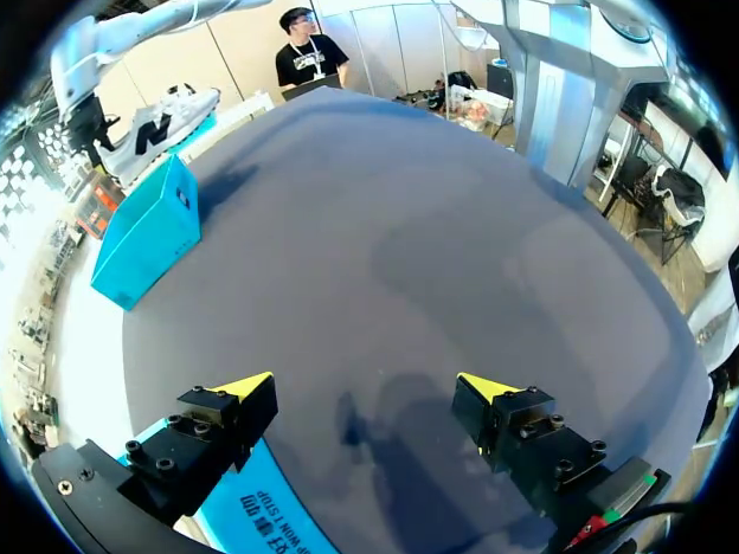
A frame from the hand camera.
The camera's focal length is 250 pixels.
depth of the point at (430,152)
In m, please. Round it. Close to 0.45 metres.
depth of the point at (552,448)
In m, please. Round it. Close to 0.04 metres.
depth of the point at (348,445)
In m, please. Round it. Close to 0.22 metres.
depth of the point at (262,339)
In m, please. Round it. Close to 0.31 metres.
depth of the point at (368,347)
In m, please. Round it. Close to 0.28 metres.
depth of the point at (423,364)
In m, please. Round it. Close to 0.26 metres.
